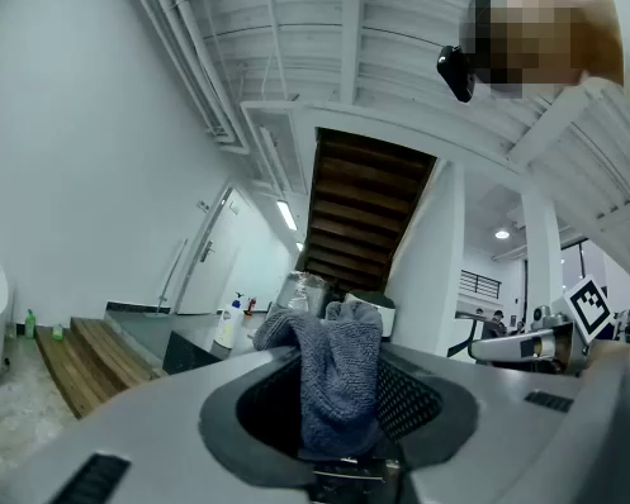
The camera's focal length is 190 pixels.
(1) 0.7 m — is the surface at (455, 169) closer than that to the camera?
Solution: no
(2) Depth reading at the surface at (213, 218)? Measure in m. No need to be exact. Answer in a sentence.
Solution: The camera is 2.6 m from the surface at (213, 218).
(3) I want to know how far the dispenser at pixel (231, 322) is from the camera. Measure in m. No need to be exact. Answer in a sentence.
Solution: It's 0.6 m away.
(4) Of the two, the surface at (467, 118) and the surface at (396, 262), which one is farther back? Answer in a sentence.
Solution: The farther one is the surface at (396, 262).
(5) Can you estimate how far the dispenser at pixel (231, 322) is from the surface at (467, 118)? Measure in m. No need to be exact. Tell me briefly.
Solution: Somewhere around 2.2 m.
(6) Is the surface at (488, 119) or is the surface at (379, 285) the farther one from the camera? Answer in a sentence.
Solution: The surface at (379, 285) is further away.
